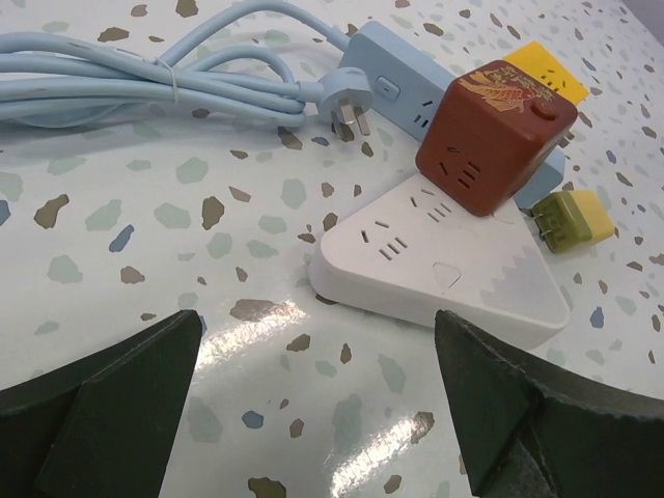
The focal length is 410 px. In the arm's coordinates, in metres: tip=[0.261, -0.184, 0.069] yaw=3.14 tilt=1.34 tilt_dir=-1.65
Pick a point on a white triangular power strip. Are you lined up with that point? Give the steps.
White triangular power strip: pixel (411, 256)
Going straight down, the gripper lands at: (283, 356)
Gap right in the picture ≈ 0.056 m
Gap up in the picture ≈ 0.046 m
Picture right, in the arm's axes = (cos(yaw), sin(yaw)) = (cos(3.14), sin(3.14)) = (-1.000, 0.002)
Picture up, in the arm's axes = (-sin(yaw), cos(yaw)) = (-0.002, -1.000)
Move = gap right × picture right + gap up × picture up = 0.056 × (-1.000, 0.002) + 0.046 × (-0.002, -1.000) = (-0.056, -0.046) m
Target = tip + move = (0.261, -0.184) + (-0.056, -0.046) = (0.205, -0.230) m
Length of the move = √((-0.056)² + (-0.046)²) = 0.072 m
Lined up (within 0.02 m)? 0.072 ≥ 0.02, so no
